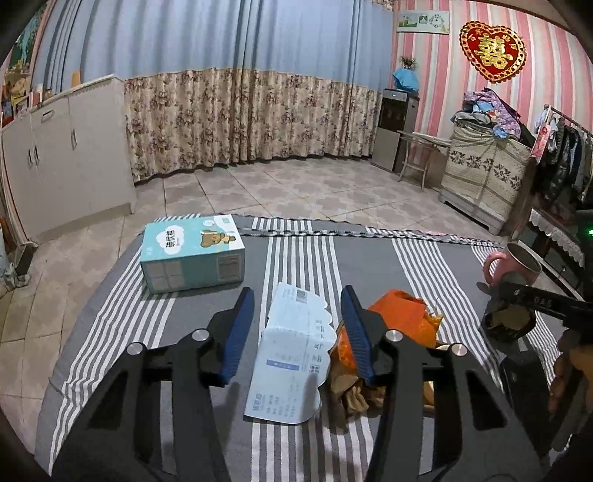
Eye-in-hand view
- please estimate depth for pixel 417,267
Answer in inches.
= 11.2
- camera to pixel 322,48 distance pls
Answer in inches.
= 71.0
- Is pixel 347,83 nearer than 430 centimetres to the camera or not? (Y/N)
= Y.
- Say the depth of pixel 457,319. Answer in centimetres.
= 20.7
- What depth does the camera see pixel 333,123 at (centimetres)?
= 240.5
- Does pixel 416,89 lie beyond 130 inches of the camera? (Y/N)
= N.
